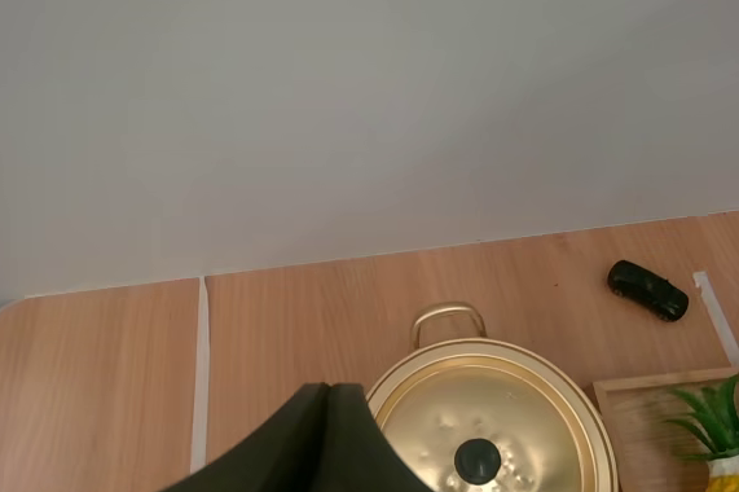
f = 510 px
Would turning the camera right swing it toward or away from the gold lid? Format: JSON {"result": "toward"}
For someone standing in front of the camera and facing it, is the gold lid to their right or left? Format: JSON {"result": "left"}
